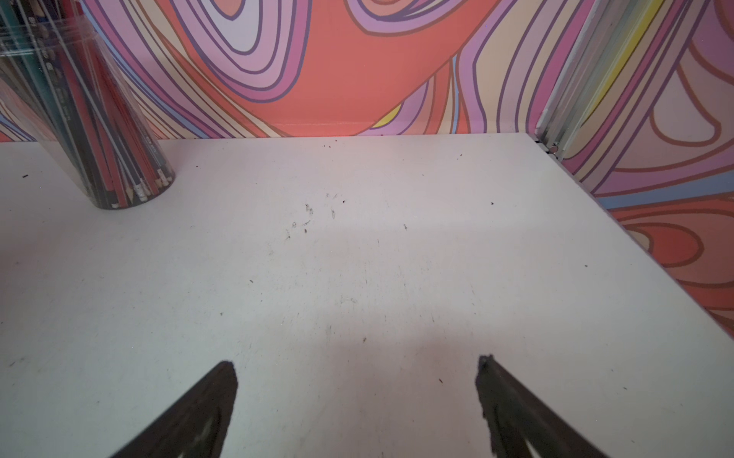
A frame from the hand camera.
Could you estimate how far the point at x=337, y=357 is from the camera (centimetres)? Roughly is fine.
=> 17 centimetres
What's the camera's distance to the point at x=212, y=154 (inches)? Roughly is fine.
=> 14 inches
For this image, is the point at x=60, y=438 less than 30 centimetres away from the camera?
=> yes
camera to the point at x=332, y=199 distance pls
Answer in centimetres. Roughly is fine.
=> 28 centimetres
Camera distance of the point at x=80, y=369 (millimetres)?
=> 168 millimetres
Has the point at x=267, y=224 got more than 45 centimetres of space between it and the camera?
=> no
